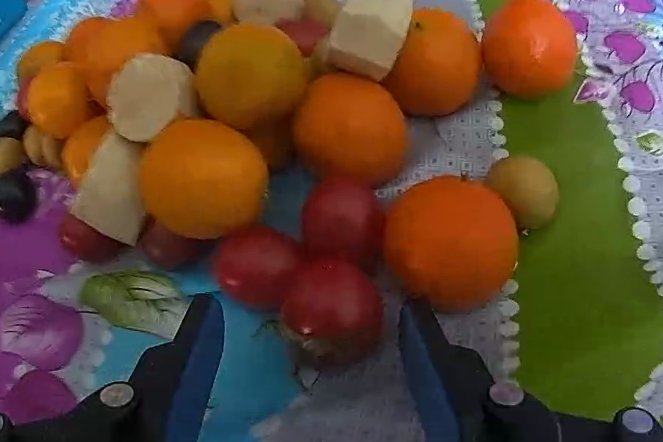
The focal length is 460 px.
From where this photo was taken, how far away is the red tomato? [centimeters] Answer in a sentence.
Answer: The range from the camera to the red tomato is 11.4cm.
Can the hand, opened 1cm, get around the red tomato? Write 1 for yes and 0 for no.
Answer: 0
